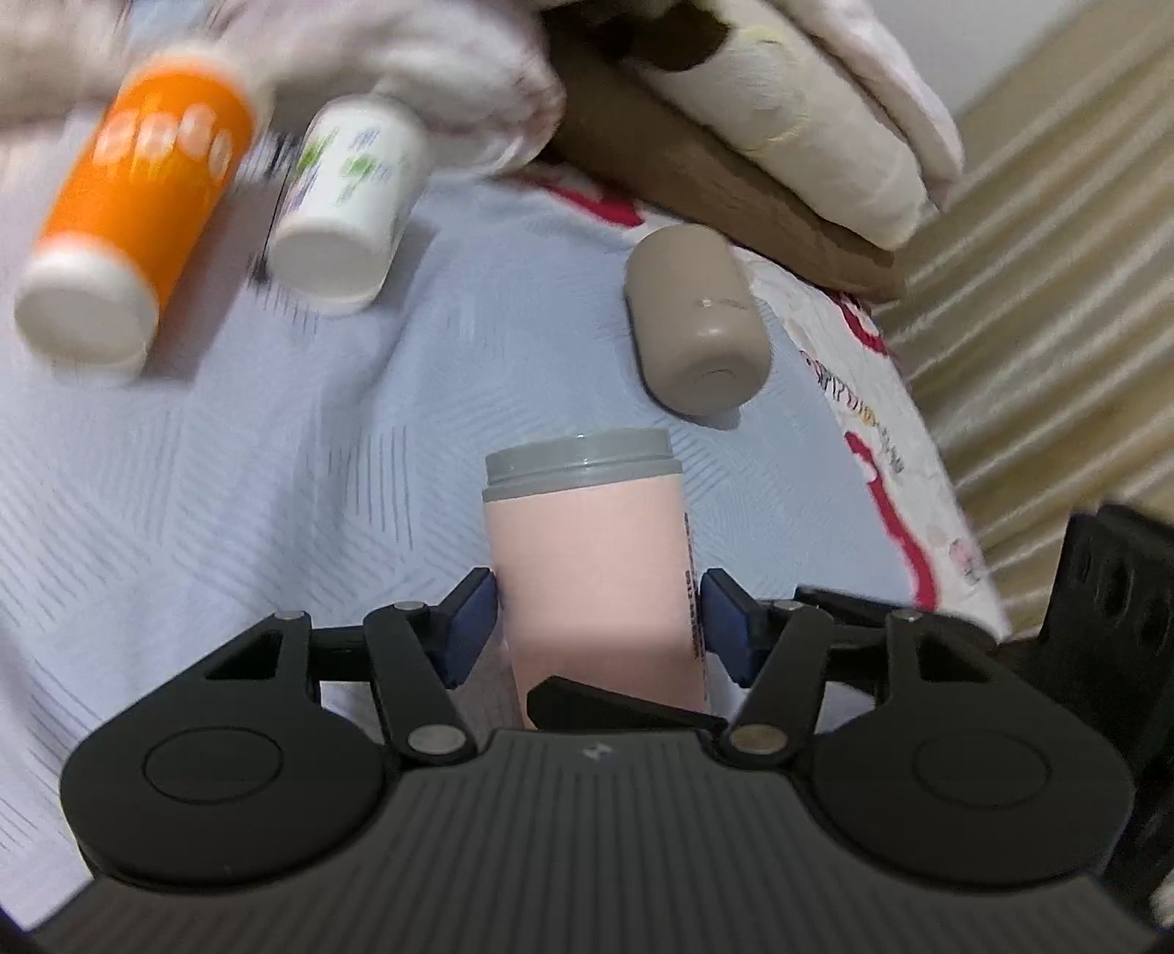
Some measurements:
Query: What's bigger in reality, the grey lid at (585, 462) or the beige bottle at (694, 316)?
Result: the beige bottle
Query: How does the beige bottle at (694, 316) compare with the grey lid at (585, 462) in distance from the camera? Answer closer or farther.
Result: farther
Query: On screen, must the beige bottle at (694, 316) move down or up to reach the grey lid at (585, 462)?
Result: down
